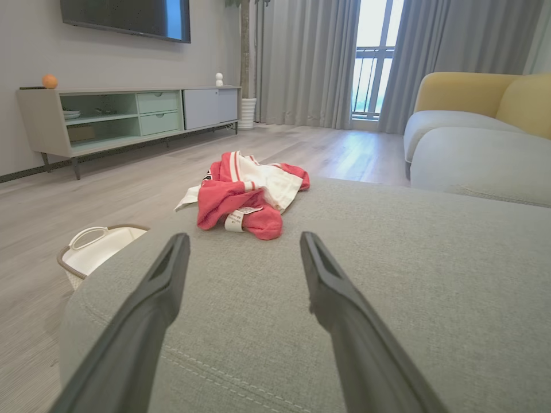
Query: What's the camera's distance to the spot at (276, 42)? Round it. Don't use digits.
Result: Three hundred seventy-six centimetres.
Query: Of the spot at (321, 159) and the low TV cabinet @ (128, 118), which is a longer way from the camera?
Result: The spot at (321, 159).
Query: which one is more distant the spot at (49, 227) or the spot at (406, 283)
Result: The spot at (49, 227).
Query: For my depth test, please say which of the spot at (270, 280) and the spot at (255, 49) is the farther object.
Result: The spot at (255, 49).
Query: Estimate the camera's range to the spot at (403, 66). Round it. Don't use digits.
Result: Three hundred thirty-seven centimetres.
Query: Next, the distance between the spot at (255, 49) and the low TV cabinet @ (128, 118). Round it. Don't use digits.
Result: Two hundred sixty centimetres.
